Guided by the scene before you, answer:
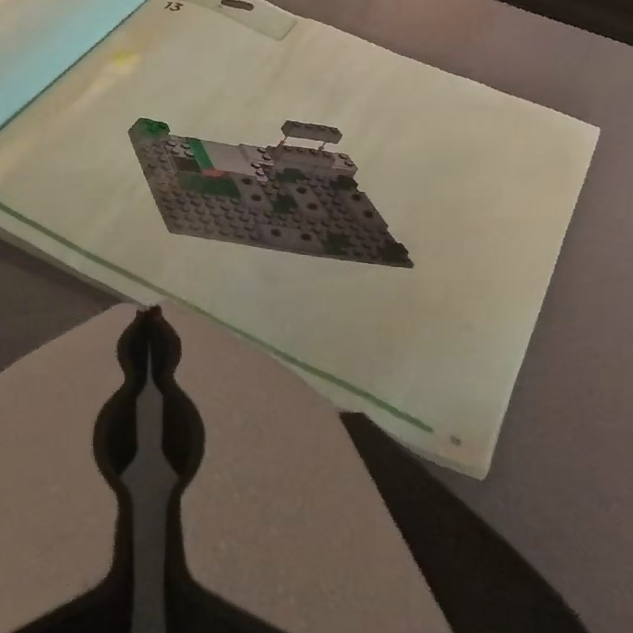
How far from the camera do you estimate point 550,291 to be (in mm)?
246

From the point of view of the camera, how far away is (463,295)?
0.233 metres

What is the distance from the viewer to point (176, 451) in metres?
0.103

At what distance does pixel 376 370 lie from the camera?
20.6 centimetres

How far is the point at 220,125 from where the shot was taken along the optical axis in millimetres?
256
